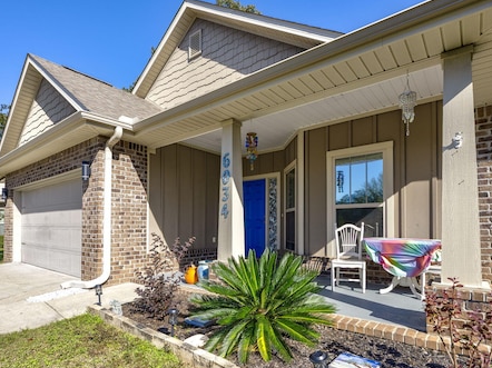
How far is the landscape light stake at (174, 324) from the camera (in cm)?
320.7
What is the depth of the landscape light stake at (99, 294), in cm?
425.0
